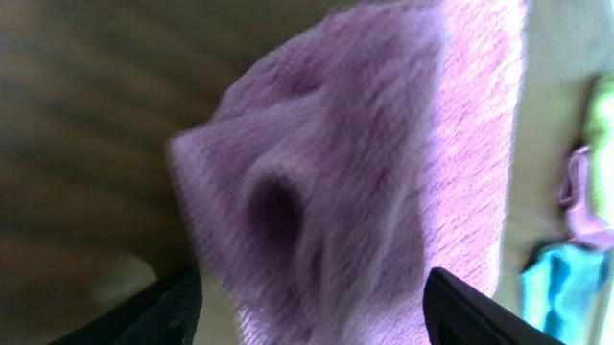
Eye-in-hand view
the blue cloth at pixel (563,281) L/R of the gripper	Right.
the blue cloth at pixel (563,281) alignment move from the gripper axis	301 mm right, then 203 mm down.
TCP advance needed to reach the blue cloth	202 mm.
